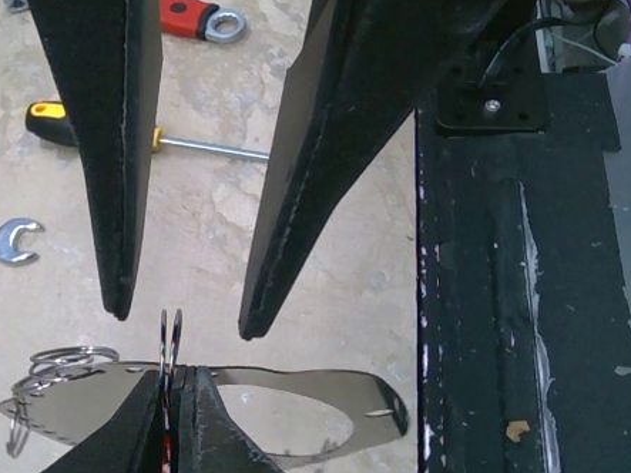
Depth check: which is nearer the camera, the spot at x=150, y=433 or the spot at x=597, y=99?

the spot at x=150, y=433

Please tell me the depth of the spot at x=138, y=133 as seen from the camera.

97mm

What's the distance to the spot at x=221, y=432 from the camera position?

100mm

